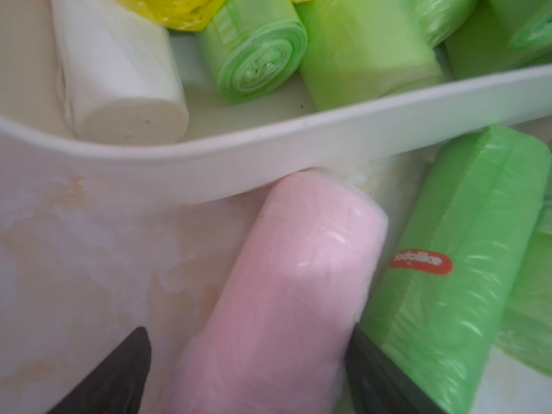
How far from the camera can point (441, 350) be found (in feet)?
0.308

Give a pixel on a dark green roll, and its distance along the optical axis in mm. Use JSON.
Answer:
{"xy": [458, 288], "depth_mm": 100}

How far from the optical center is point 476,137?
0.121 m

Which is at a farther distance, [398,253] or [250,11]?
[398,253]

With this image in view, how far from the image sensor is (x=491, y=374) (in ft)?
0.462

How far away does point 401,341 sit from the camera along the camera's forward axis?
9.3cm

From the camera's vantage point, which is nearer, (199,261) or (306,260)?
(306,260)

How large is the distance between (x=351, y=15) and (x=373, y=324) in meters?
0.116

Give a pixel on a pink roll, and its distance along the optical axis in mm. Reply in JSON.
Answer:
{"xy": [281, 288], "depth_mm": 78}

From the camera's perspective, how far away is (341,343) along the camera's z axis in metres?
0.084

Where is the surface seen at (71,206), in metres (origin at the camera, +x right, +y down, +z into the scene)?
(-0.095, 0.000, 0.100)

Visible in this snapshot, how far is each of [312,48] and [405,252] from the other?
0.095 metres

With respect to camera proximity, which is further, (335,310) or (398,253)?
(398,253)

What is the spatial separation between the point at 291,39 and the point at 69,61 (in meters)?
0.084

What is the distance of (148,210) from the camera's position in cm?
10.8

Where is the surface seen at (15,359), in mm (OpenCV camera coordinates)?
(-107, 59, 85)

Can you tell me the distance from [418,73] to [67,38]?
12.9cm

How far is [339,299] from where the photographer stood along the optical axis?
8.4cm

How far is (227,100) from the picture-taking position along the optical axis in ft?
0.391
